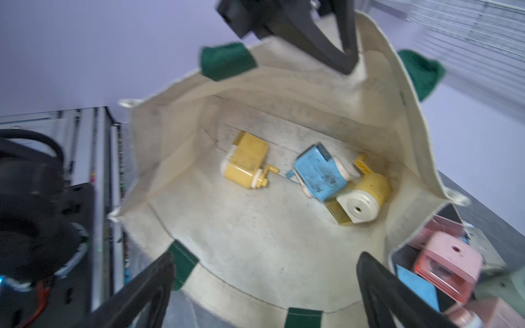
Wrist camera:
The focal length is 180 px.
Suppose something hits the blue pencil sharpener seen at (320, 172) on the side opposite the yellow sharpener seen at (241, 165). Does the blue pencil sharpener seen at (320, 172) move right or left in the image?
left
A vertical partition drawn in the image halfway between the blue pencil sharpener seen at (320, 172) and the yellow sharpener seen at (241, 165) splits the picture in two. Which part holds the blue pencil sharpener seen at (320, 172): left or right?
right
